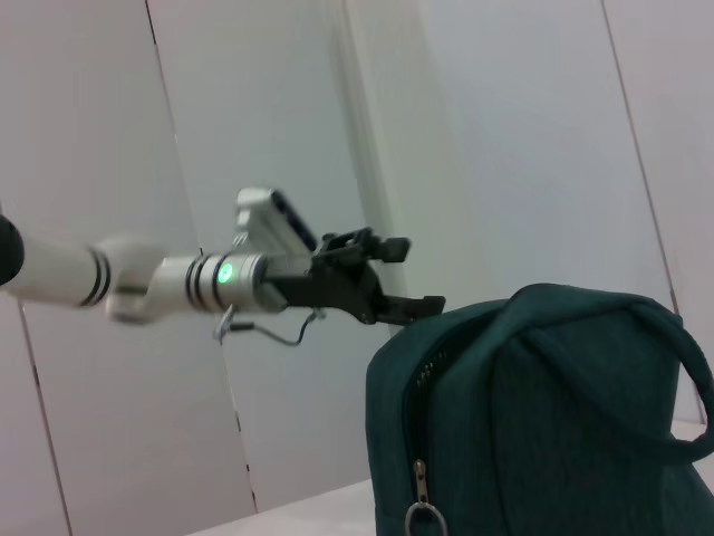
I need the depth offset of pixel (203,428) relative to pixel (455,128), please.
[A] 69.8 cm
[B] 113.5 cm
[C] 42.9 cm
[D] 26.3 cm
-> C
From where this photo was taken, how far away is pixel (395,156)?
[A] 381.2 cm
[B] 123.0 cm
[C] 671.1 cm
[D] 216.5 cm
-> B
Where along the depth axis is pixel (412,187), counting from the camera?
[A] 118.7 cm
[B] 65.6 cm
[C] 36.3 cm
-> A
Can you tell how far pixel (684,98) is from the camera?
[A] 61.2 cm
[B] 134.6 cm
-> A
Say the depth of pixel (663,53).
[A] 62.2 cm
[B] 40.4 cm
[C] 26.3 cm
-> A
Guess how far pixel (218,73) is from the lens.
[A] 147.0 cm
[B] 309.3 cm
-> A
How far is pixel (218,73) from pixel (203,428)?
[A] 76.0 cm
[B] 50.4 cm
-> A
